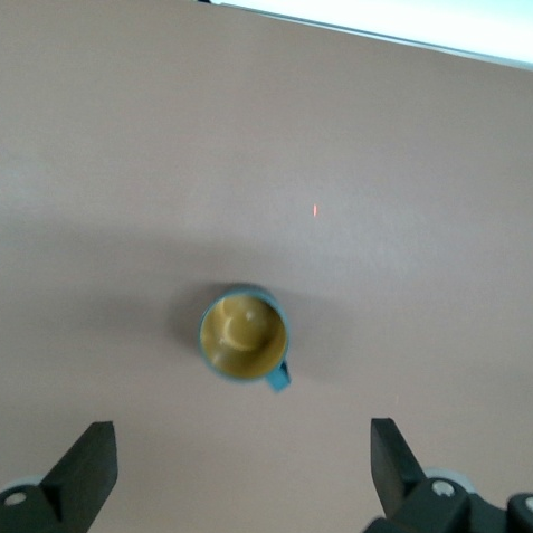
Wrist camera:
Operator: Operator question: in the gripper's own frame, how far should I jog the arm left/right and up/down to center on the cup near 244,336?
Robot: left 0.7 inches; down 1.9 inches
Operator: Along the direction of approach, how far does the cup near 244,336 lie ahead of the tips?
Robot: 11.8 inches
